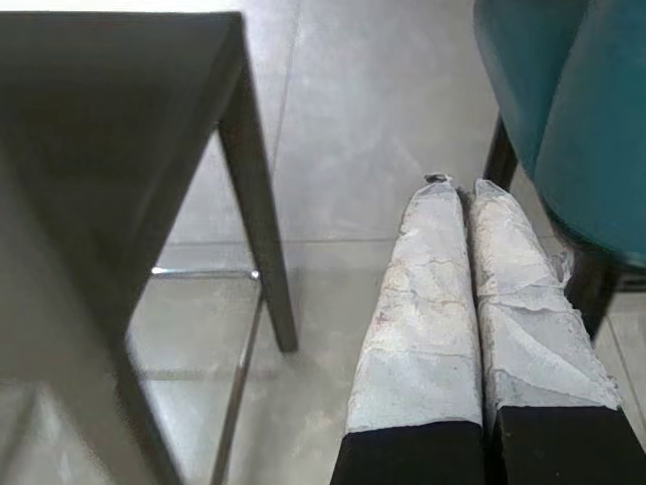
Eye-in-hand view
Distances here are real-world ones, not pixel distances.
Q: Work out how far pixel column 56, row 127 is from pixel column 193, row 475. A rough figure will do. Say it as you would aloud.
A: five hundred eighty-three millimetres
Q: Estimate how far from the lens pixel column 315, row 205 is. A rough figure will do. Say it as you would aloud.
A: one thousand three hundred eighteen millimetres
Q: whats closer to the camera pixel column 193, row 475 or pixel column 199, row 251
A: pixel column 193, row 475
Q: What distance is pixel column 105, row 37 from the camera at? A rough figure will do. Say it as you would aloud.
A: six hundred eighteen millimetres
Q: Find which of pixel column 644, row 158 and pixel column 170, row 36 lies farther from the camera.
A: pixel column 170, row 36
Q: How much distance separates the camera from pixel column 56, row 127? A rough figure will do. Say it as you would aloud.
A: five hundred seventeen millimetres
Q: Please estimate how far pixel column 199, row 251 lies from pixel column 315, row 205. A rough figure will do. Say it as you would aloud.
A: two hundred forty-four millimetres
